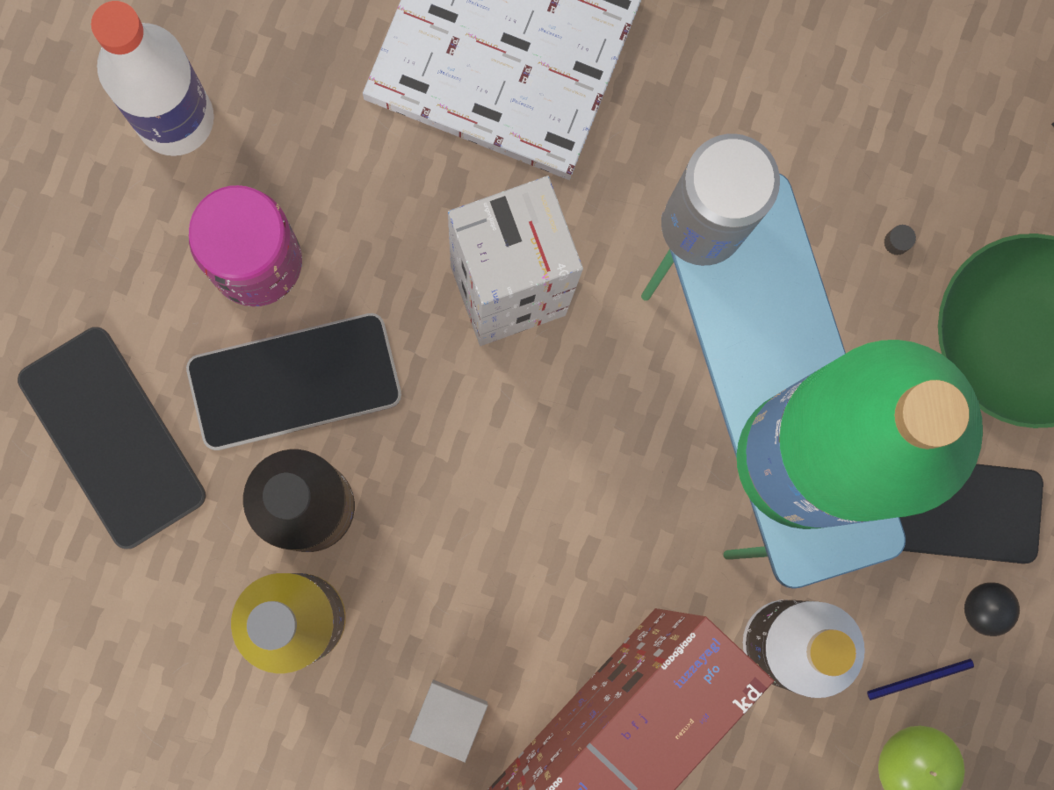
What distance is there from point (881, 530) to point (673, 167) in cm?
38.0

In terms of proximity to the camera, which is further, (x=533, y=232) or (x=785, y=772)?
(x=785, y=772)

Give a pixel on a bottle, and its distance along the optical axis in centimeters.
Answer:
(298, 501), 117.0 centimeters

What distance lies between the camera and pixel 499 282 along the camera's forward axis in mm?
1149

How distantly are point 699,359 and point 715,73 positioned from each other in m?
0.222

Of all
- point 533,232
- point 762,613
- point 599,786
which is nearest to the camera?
point 599,786

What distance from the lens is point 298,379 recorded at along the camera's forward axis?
1.341 metres

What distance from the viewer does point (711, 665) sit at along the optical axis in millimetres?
1051

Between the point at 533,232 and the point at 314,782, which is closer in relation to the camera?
the point at 533,232

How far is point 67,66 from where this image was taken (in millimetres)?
1367

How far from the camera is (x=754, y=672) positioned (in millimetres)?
1051

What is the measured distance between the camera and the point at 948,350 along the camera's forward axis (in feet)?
4.413

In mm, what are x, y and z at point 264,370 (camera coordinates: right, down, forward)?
(-195, -18, 1341)

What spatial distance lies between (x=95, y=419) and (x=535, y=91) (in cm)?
40.9

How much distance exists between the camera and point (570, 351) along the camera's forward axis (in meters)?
1.358

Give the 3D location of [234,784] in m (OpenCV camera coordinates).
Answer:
(-0.214, 0.285, 1.318)

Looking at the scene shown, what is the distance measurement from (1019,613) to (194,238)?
25.70 inches

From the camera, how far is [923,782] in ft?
4.196
